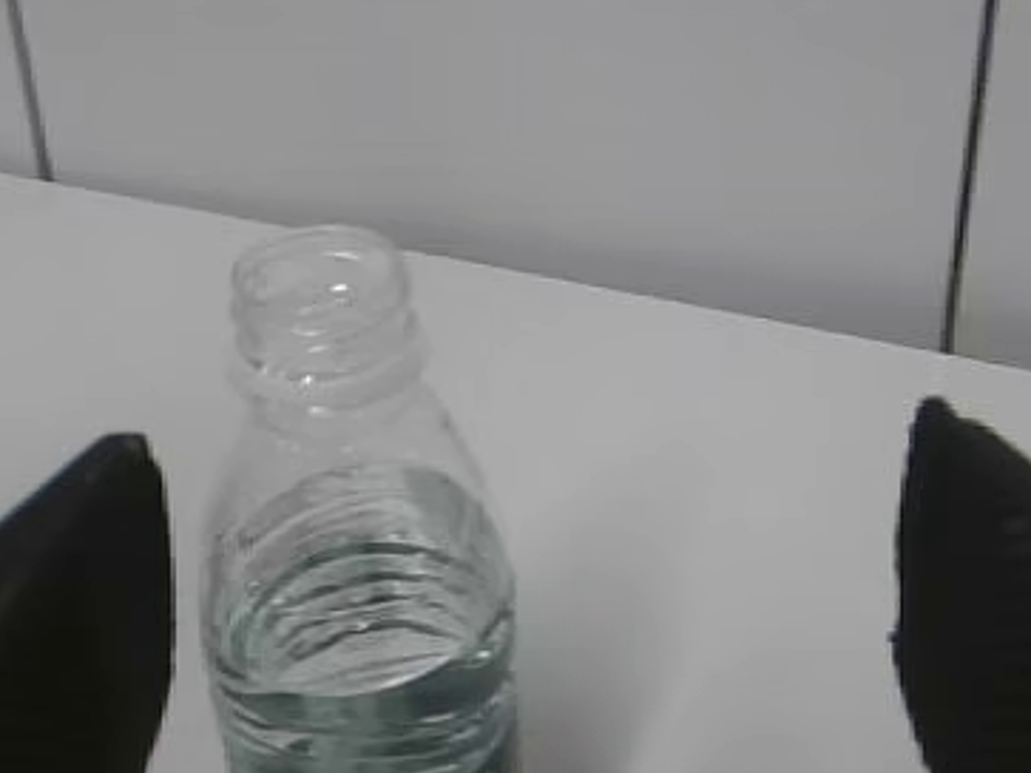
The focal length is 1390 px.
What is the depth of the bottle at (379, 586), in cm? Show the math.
Actual span: about 5.7 cm
Edges: (206, 596), (512, 580)
Span in the image = sqrt((512 - 206)^2 + (596 - 580)^2) = 306 px
Depth = focal length * actual span / span in the image = 1390 * 5.7 / 306 = 25.9 cm
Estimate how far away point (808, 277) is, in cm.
54.3
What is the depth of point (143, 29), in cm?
60.4
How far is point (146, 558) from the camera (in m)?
0.11
